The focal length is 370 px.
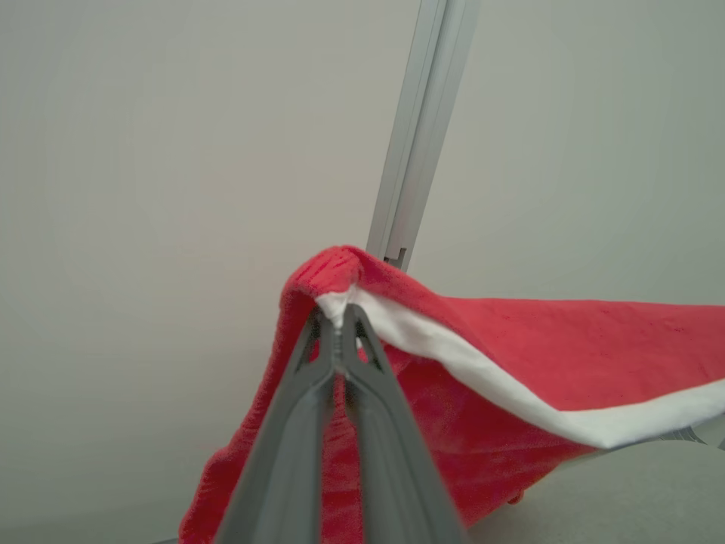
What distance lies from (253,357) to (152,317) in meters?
0.077

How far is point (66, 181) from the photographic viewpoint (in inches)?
6.91

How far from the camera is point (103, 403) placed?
217 mm

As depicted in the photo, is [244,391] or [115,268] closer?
[115,268]

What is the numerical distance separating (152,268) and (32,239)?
59 millimetres

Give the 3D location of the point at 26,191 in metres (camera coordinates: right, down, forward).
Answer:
(-0.167, -0.040, 0.169)

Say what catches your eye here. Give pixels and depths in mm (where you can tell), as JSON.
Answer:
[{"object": "pale metal rail", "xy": [418, 129]}, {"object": "red garment", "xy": [579, 341]}, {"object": "pale wall", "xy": [50, 190], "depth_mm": 172}]

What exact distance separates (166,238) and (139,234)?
0.014 meters

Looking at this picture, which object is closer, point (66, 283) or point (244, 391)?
point (66, 283)

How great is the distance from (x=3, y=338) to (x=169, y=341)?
83mm

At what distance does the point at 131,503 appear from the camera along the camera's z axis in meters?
0.246

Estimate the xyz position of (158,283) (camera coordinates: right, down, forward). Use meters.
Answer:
(-0.122, 0.007, 0.214)

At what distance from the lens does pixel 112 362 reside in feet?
0.699

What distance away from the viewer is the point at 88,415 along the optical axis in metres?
0.214

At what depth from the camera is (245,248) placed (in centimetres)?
23.9

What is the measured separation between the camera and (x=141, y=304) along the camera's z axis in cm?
21.2

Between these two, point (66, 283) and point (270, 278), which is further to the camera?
point (270, 278)

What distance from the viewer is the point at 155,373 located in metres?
0.230
